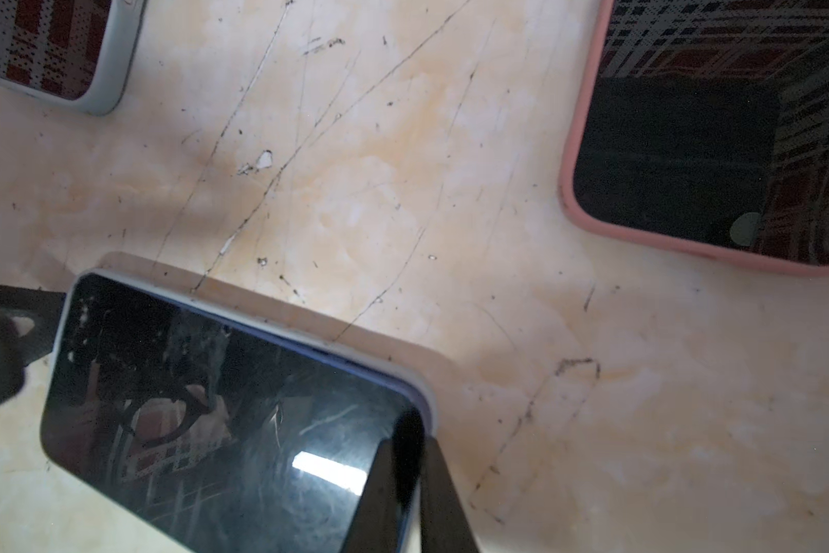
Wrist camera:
Should a rope on the phone at x=726, y=159 be pulled leftwards to centre it in the frame? yes
Which way should the phone at x=726, y=159 slide to get farther from the centre of the photo, right or left? right
